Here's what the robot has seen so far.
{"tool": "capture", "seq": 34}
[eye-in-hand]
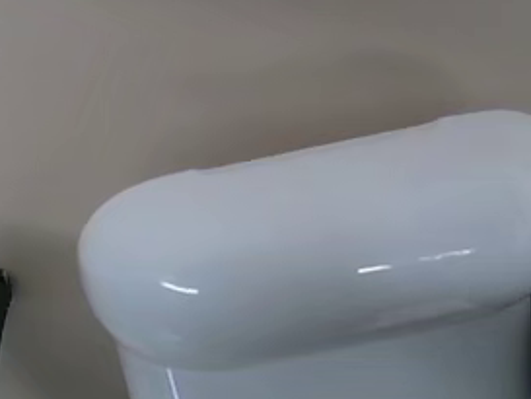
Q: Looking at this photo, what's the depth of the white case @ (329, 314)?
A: About 7.6 centimeters.
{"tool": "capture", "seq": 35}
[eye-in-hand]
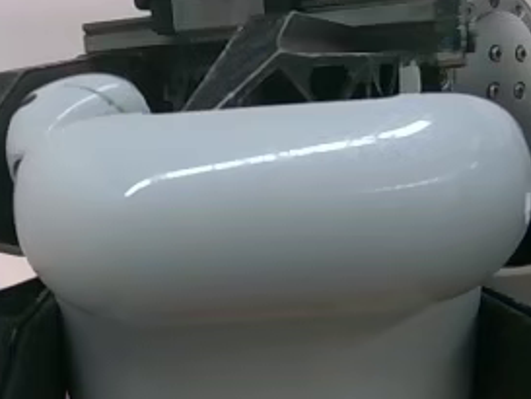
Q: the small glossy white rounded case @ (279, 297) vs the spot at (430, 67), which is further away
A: The spot at (430, 67).
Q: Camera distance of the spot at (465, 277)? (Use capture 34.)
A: About 7.8 centimeters.
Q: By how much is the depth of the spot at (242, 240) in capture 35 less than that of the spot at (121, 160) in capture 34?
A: 2.3 centimeters.
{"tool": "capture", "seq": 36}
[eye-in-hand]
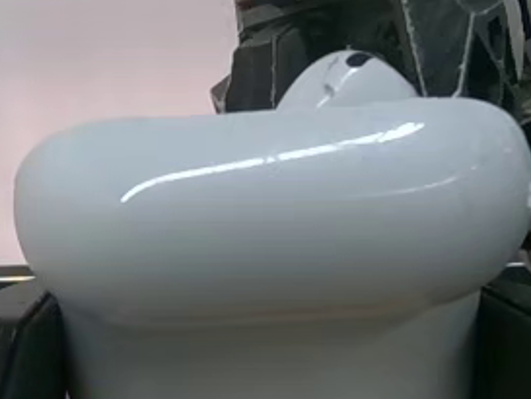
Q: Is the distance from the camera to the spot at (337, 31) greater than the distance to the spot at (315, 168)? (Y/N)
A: Y.
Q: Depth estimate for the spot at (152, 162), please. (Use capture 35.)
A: About 7.4 centimeters.
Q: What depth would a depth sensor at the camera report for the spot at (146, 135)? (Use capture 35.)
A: About 7.6 centimeters.
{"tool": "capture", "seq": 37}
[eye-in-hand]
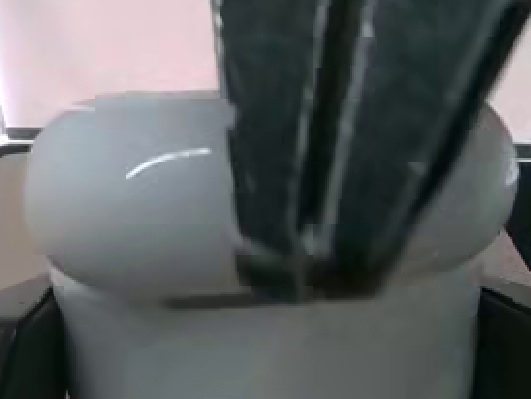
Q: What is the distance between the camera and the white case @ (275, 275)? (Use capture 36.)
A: About 7.6 centimeters.
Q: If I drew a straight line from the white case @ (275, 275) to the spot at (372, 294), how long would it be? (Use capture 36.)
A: About 1.0 centimeters.
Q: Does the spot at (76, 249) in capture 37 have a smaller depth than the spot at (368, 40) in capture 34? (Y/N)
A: Y.
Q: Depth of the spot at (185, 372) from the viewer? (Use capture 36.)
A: About 8.7 centimeters.
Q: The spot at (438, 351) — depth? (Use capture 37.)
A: About 8.7 centimeters.
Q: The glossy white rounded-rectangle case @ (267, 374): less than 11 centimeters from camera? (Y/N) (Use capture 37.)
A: Y.
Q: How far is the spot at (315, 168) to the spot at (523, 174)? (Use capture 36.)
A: About 2.1 centimeters.
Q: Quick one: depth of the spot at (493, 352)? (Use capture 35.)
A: About 9.0 centimeters.
